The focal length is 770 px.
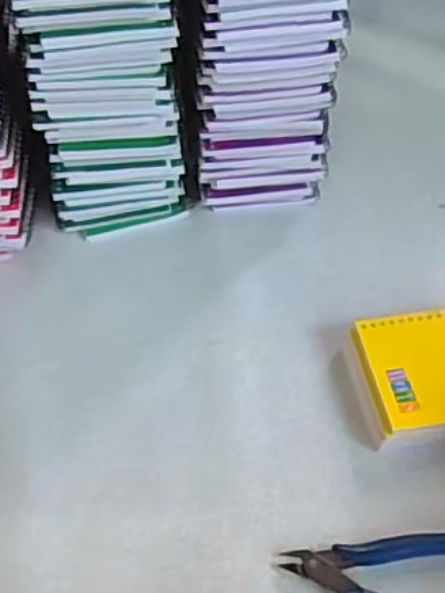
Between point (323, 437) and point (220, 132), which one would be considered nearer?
point (323, 437)

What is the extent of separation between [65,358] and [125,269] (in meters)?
0.084

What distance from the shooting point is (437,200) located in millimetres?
602

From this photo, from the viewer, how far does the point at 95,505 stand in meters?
0.447

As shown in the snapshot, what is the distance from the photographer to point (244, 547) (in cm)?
42.9

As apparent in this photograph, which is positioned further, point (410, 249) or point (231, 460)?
point (410, 249)

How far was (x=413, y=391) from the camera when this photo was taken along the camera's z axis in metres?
0.469

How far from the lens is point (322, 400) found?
1.606 ft

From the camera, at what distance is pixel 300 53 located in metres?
0.492

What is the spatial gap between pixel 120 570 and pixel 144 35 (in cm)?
30.9

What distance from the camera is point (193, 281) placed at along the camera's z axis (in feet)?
1.799

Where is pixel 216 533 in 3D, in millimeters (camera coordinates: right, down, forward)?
(-4, 133, 434)

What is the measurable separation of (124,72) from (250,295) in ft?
0.567

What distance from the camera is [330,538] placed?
1.412ft

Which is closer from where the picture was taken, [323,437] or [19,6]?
[19,6]

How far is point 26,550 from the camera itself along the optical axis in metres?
0.428

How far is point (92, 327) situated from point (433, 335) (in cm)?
22.7

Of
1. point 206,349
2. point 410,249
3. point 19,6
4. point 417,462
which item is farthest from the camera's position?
point 410,249

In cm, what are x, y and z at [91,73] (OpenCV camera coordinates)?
(-8.1, -13.8, 47.2)

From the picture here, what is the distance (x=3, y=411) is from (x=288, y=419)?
180 millimetres

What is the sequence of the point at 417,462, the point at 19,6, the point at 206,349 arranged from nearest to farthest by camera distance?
the point at 19,6, the point at 417,462, the point at 206,349

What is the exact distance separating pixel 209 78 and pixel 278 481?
259mm

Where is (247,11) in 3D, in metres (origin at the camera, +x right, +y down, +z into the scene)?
(0.015, -0.173, 0.463)
